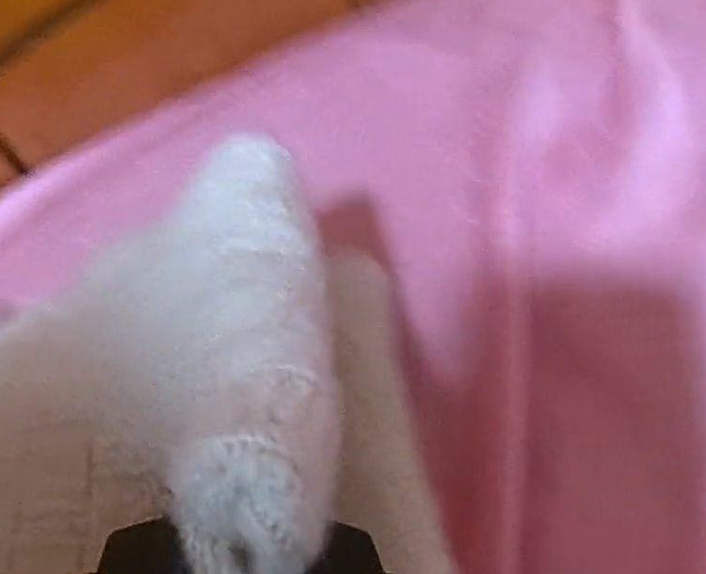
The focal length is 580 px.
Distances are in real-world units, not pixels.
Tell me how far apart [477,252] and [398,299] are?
0.040 meters

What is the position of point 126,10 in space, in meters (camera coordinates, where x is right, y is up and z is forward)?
(-0.200, 0.269, 0.478)

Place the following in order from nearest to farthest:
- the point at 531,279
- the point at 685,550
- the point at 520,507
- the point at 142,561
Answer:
the point at 142,561
the point at 685,550
the point at 520,507
the point at 531,279

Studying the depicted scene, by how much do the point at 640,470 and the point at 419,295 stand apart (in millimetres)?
114

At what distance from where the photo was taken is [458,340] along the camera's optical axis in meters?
0.215

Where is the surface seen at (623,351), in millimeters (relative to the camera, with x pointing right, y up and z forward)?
(97, -20, 189)

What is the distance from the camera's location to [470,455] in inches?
7.13

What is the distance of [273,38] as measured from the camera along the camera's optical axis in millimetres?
543

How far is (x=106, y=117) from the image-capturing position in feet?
1.757

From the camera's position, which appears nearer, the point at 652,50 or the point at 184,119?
the point at 652,50

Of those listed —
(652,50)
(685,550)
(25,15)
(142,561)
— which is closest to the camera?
(142,561)

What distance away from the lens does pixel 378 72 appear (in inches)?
15.49

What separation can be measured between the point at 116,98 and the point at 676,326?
0.528m

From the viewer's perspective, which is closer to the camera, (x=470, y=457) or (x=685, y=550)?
(x=685, y=550)

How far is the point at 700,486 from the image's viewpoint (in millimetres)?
147

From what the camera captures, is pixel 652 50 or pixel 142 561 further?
pixel 652 50

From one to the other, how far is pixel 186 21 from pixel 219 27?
0.033 m

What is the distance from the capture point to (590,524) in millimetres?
153

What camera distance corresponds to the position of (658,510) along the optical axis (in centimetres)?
14.7

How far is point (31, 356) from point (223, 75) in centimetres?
42.0

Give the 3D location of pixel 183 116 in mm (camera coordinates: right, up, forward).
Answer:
(-143, 152, 479)

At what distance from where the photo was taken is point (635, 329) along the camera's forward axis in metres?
0.193

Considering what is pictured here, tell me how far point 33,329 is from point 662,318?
251 millimetres
